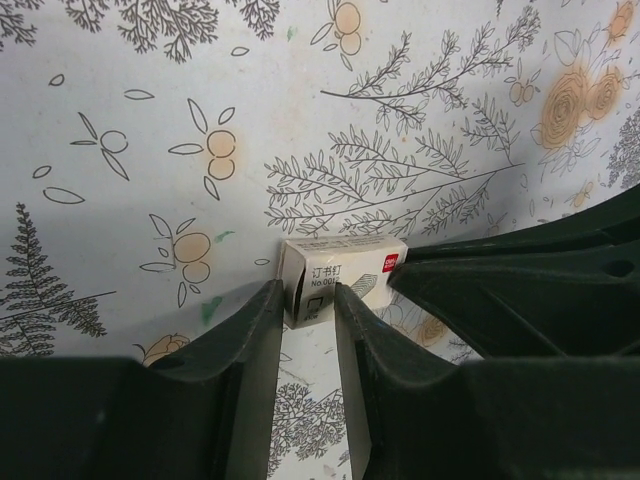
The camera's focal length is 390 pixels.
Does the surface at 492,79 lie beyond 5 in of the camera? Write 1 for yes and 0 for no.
1
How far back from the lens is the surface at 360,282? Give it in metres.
Depth: 0.161 m.
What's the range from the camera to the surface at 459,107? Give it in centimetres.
That's 17.5 cm.
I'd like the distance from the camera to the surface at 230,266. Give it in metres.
Looks like 0.146 m.
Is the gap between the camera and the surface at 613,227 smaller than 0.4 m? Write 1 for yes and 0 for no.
1
